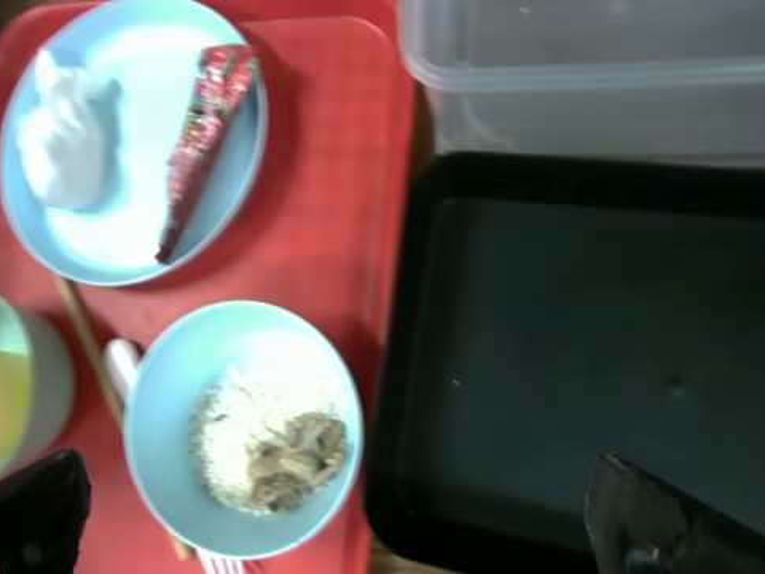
[request] On which side should I place a label so it stays clear of the pale blue bowl seen at (233,332), right or left?
[reply] Right.
[request] If the gripper sweeps from the far right of the camera view to the far left, does it pass the wooden chopstick seen at (74,303) before or after passing its current position?
[reply] After.
